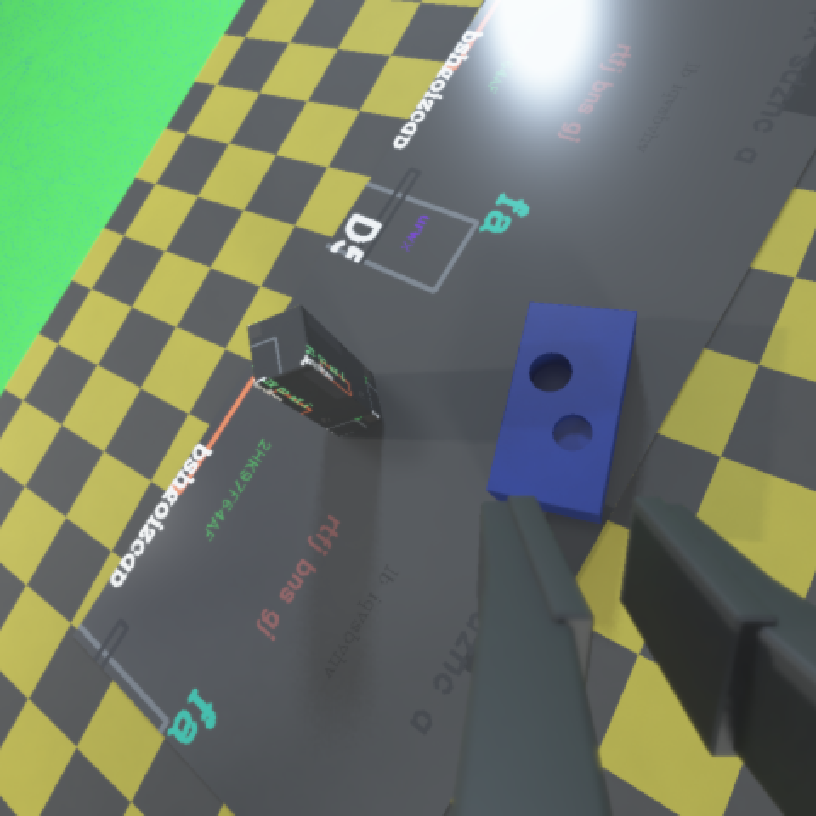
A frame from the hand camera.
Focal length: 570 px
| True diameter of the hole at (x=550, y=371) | 21 millimetres |
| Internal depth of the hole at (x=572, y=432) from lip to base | 5 millimetres |
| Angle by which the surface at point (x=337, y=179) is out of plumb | 90 degrees |
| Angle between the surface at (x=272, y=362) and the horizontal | 0 degrees |
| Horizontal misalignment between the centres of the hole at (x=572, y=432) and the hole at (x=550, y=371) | 32 millimetres |
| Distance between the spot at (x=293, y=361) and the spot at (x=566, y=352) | 131 millimetres |
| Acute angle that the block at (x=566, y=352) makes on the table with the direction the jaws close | 75 degrees |
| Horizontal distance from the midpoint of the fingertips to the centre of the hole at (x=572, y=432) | 65 millimetres |
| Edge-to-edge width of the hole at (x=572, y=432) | 18 millimetres |
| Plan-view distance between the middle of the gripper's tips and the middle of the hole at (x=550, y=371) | 97 millimetres |
